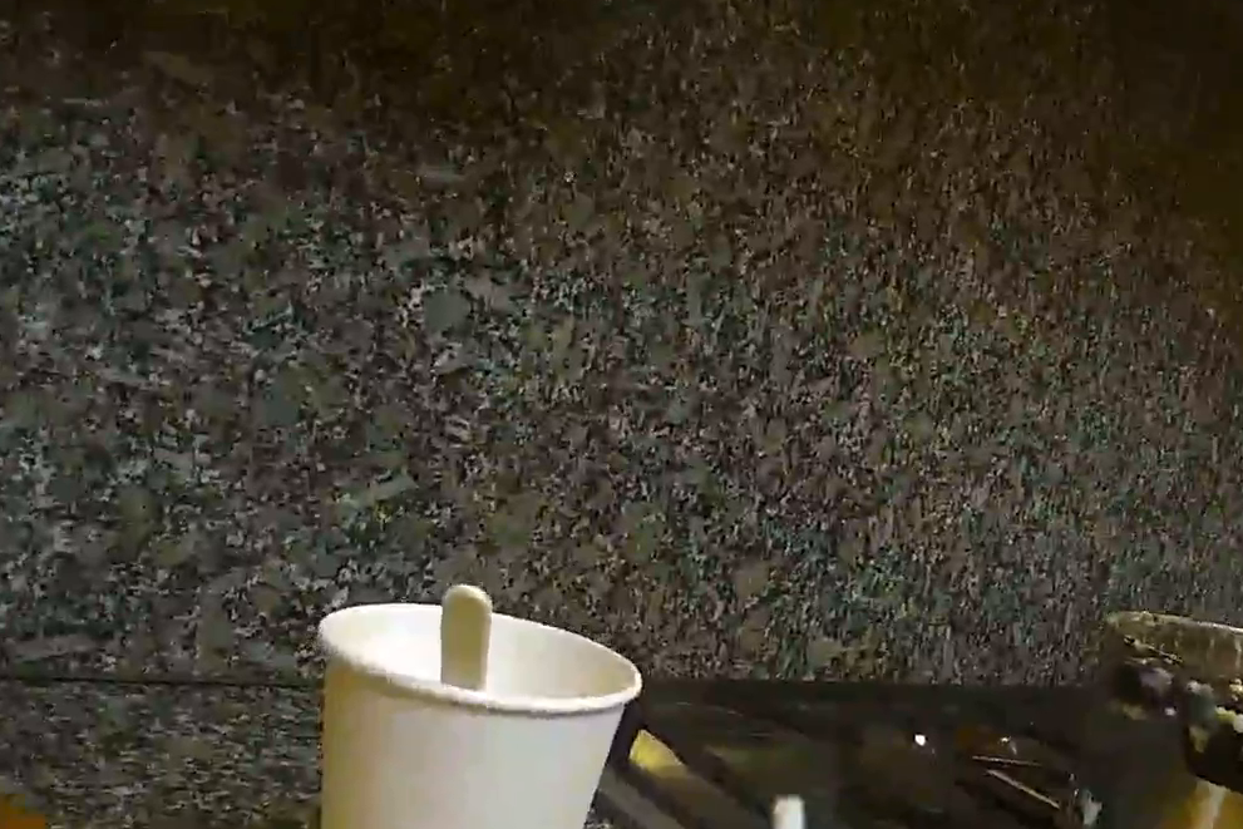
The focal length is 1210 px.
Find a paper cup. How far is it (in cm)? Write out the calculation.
Location: (458, 793)
Edges: (321, 828), (582, 827)
Span in pixels = √((582 - 321)² + (828 - 827)²) = 261 px
Actual span ≈ 6.8 cm
Distance from the camera = focal length × actual span / span in pixels = 1210 × 6.8 / 261 = 31.5 cm
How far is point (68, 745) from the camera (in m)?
0.468
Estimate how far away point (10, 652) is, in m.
0.516
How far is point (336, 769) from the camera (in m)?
0.307
